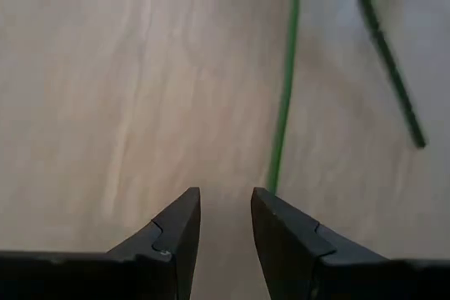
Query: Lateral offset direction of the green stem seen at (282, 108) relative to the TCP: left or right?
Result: right
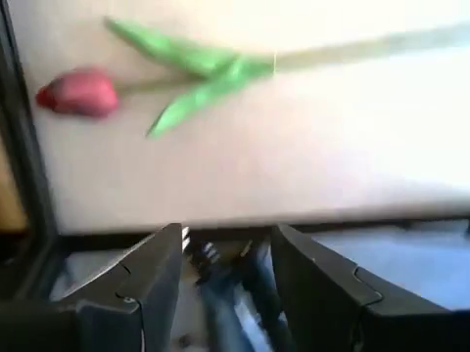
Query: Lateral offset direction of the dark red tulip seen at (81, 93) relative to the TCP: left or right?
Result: left
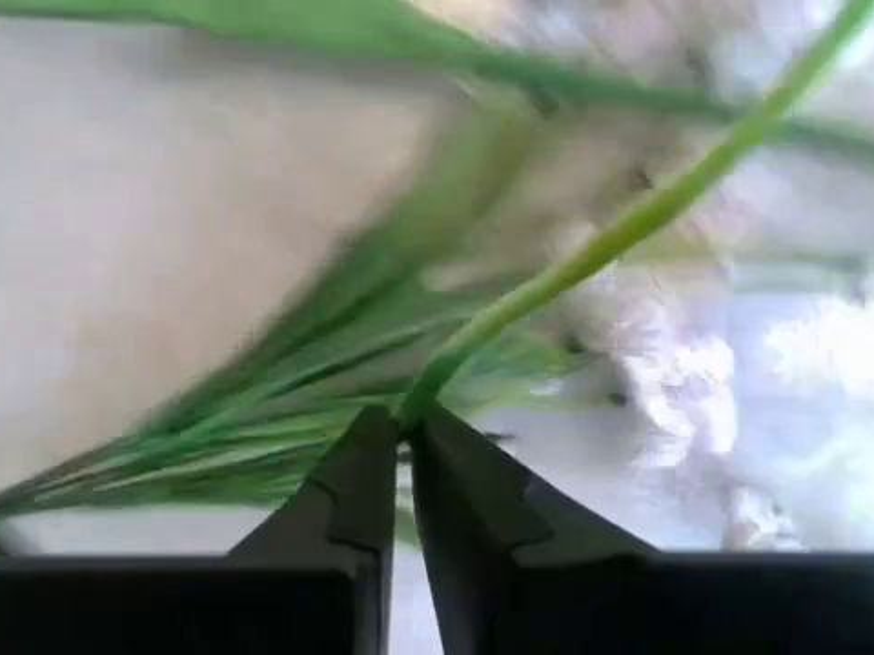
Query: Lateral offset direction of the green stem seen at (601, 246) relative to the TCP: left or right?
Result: right
